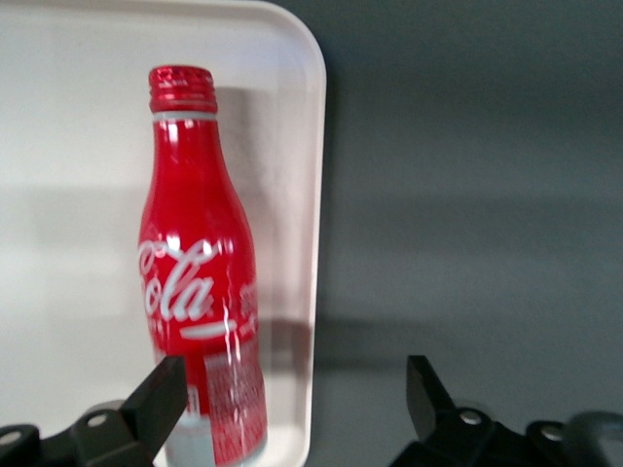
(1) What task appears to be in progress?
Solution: Possibly picking up or placing a bottle.
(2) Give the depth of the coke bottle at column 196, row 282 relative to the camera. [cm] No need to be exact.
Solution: roughly 14 cm
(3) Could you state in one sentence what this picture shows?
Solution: The picture shows a red Coca-Cola bottle on a light-coloured tray, with the black fingers of a gripper in the foreground.
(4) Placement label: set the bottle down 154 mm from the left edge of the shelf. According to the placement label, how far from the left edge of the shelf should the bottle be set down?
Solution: The label specifies 154 mm.
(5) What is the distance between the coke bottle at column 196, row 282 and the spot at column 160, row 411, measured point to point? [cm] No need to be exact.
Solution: roughly 5 cm
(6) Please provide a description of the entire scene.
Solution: A red Coca-Cola bottle with a red cap lies on a pale tray with rounded corners. The tray rests on a plain dark grey surface. Two black gripper fingers are visible along the bottom edge of the picture.
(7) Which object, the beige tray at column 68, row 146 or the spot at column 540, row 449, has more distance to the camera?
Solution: the beige tray at column 68, row 146
